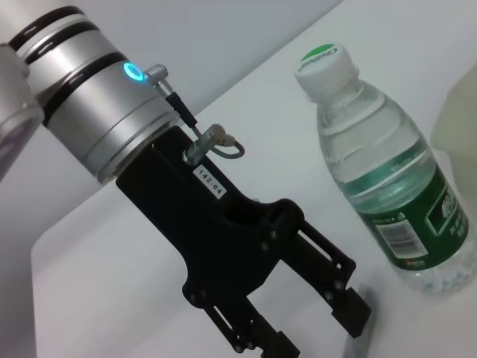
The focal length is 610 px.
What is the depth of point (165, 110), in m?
0.355
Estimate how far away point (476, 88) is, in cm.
46.9
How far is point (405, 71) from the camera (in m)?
0.647
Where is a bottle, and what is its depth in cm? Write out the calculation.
Position in the image: (386, 188)
Edge pixels: (345, 196), (426, 141)
Apparent size = √((426 - 345)² + (196 - 141)²) = 98 px
Real size ≈ 5.8 cm
Depth = focal length × real size / apparent size = 610 × 5.8 / 98 = 36.1 cm
